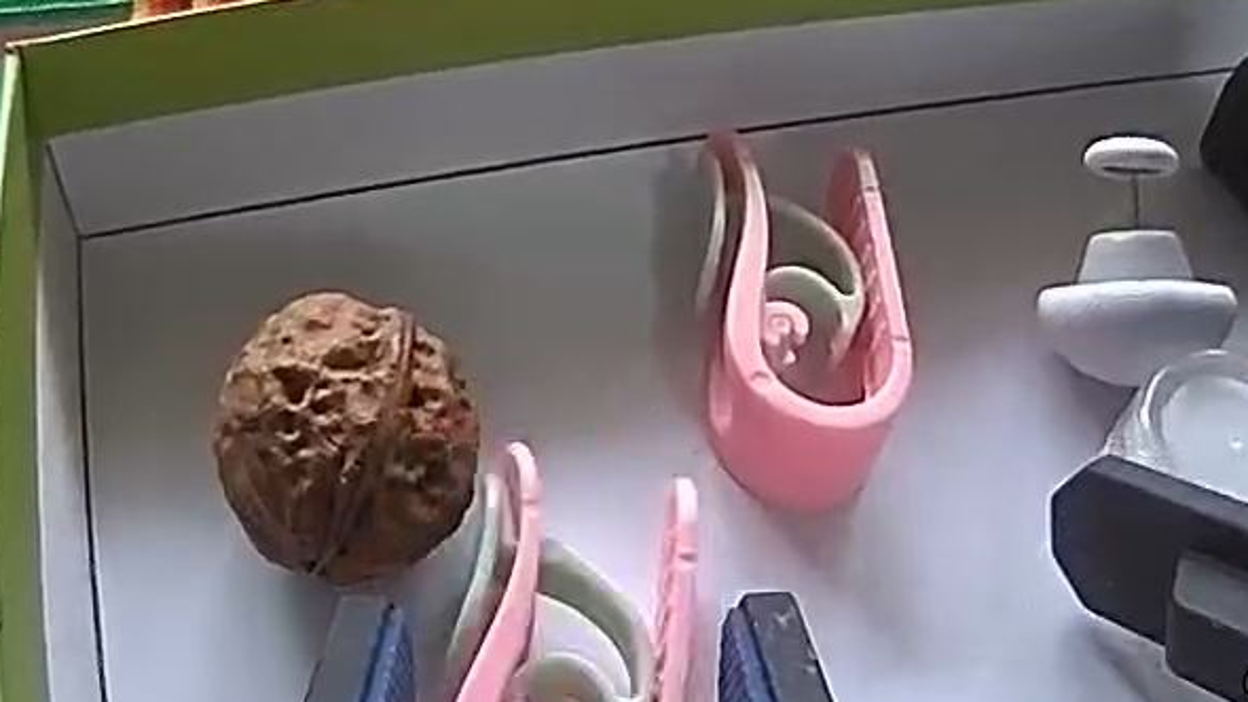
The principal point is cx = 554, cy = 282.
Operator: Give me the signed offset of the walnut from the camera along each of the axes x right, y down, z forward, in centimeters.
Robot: -2.1, 1.2, 12.7
